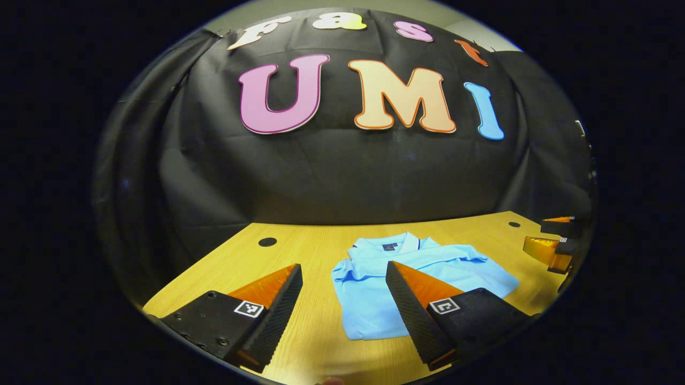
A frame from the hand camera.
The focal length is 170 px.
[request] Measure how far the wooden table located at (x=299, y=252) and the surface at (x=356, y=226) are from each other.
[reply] About 20.2 centimeters
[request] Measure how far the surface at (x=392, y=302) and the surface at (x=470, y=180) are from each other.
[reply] About 50.2 centimeters
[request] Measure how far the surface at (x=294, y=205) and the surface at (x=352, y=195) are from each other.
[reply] About 17.8 centimeters
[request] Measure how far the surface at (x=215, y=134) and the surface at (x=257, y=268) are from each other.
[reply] About 49.7 centimeters
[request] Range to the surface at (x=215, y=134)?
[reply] About 42.3 centimeters
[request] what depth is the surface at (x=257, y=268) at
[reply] About 29.4 centimeters
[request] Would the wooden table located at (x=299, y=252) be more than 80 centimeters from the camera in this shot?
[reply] No
